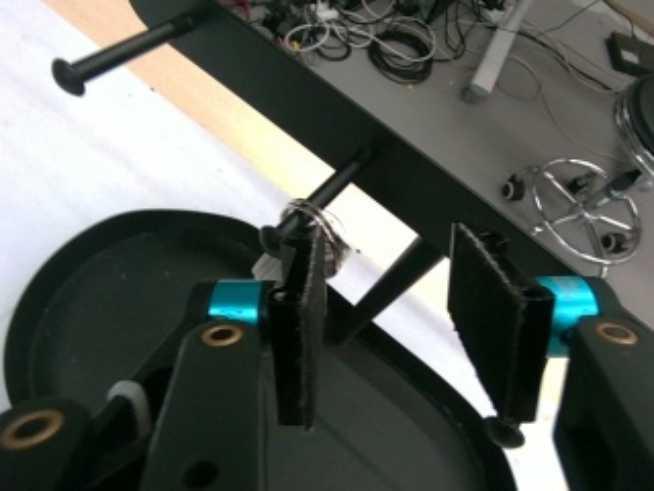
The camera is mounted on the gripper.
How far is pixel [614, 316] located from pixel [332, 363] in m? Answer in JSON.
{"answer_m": 0.220}
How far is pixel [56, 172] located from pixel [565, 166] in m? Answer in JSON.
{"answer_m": 1.319}
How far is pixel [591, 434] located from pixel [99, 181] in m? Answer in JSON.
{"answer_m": 0.310}
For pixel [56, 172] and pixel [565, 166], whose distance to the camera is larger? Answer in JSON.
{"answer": "pixel [565, 166]"}
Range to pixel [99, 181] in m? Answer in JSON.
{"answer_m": 0.298}
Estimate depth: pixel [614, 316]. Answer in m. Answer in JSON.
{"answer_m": 0.069}
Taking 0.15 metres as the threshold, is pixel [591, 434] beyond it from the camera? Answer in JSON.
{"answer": false}
